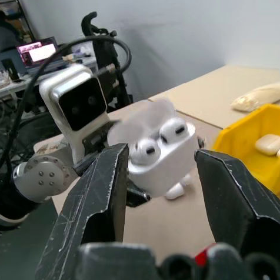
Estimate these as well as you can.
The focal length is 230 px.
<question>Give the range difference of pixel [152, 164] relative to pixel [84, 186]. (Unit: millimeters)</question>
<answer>90 mm</answer>
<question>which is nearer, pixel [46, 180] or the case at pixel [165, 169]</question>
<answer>The case at pixel [165, 169]</answer>
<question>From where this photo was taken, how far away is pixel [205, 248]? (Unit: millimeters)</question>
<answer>291 mm</answer>
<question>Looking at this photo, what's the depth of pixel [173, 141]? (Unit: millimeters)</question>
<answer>169 mm</answer>
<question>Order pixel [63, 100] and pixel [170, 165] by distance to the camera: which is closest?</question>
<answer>Pixel [170, 165]</answer>
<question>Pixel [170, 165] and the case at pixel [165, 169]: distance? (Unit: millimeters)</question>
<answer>4 mm</answer>
